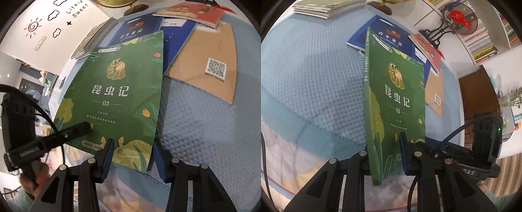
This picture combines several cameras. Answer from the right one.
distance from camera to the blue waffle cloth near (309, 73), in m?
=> The blue waffle cloth near (309, 73) sits about 0.106 m away.
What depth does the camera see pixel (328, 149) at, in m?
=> Close to 0.104 m.
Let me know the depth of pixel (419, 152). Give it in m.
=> Pixel (419, 152) sits about 0.082 m away.
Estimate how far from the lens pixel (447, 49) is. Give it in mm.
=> I'd say 483 mm.
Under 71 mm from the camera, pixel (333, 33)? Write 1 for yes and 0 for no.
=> 0
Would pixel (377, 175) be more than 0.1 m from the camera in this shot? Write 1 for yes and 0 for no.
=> 0
